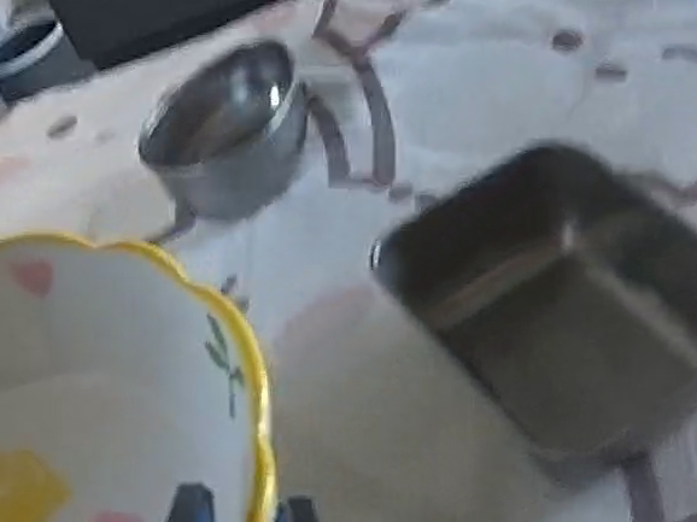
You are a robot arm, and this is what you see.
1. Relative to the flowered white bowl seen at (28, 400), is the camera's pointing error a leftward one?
No
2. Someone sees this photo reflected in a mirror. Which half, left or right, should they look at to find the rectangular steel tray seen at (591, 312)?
Left
